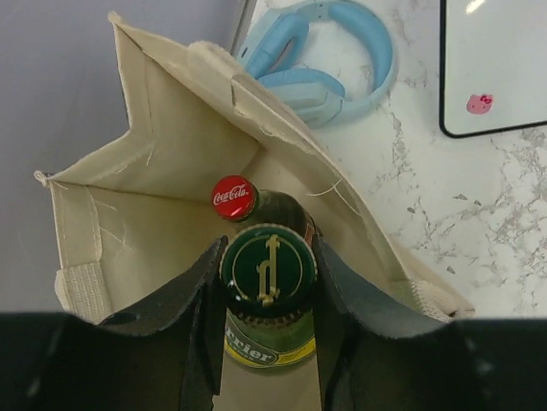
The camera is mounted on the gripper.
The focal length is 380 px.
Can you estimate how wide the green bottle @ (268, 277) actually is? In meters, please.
roughly 0.023 meters

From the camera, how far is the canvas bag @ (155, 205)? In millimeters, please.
roughly 351 millimeters

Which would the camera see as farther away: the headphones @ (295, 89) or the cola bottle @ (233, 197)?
the headphones

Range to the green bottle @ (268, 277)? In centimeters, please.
roughly 10.7 centimeters

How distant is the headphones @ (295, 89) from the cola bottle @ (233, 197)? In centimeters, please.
roughly 26.2 centimeters

